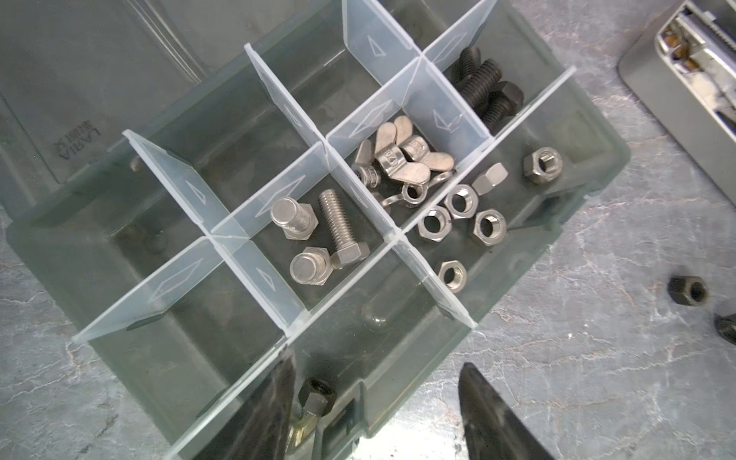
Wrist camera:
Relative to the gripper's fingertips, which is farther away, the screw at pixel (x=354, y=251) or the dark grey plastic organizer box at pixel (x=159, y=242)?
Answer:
the dark grey plastic organizer box
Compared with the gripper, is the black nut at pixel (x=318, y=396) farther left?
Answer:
yes
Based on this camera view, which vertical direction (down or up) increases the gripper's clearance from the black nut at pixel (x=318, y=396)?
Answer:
up
